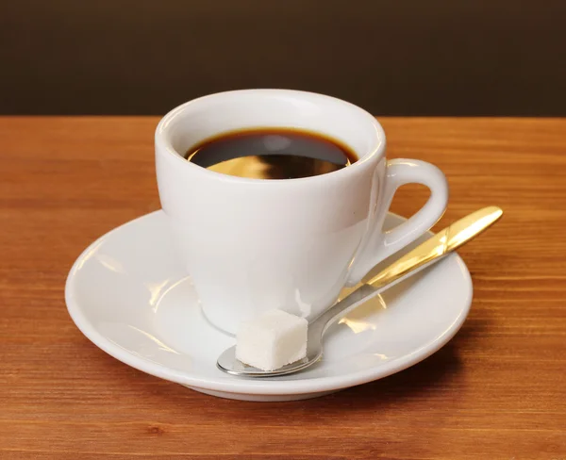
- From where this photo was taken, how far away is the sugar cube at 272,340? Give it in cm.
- 33 cm
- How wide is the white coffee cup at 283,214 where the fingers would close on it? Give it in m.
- 0.06 m
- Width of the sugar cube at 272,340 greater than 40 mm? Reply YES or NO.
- NO
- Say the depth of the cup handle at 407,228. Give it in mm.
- 381 mm
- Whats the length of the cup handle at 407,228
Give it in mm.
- 45 mm
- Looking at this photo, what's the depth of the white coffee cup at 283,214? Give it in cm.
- 34 cm
